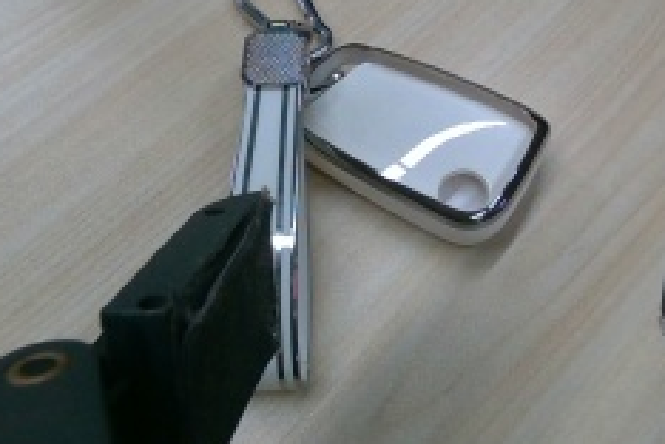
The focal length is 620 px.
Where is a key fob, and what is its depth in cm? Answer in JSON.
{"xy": [422, 138], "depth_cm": 15.9}
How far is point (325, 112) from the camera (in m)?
0.164
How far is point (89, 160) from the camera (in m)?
0.168
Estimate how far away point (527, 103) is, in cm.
18.1
